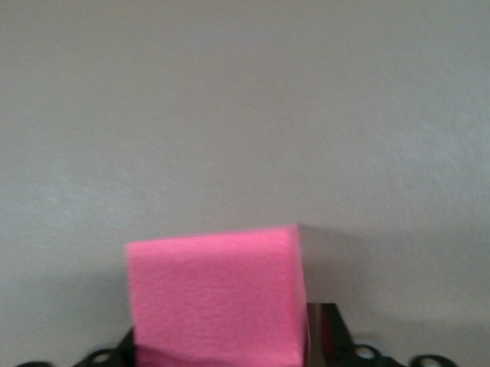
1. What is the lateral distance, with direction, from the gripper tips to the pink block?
Left by 0.7 cm
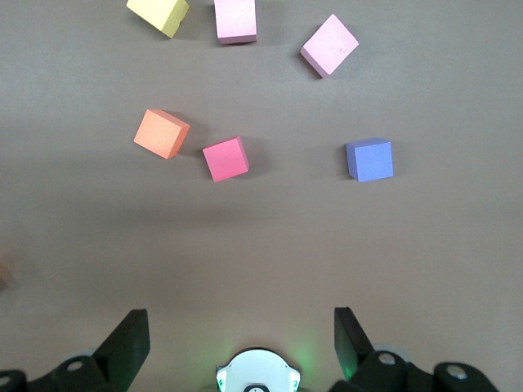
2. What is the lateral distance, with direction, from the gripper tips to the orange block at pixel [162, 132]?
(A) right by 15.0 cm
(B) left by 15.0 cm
(B) left by 15.0 cm
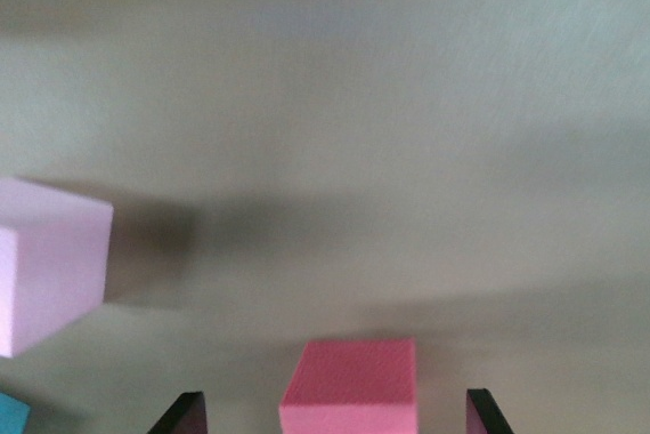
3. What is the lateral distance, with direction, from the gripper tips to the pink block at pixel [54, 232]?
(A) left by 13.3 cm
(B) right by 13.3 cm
(A) left by 13.3 cm
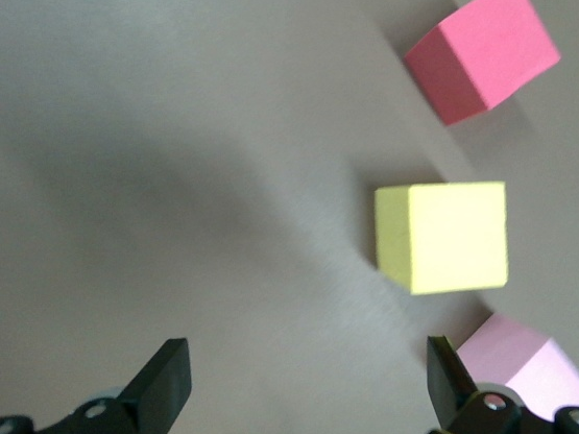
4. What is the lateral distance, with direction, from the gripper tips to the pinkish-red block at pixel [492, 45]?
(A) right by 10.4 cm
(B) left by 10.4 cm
(A) right by 10.4 cm
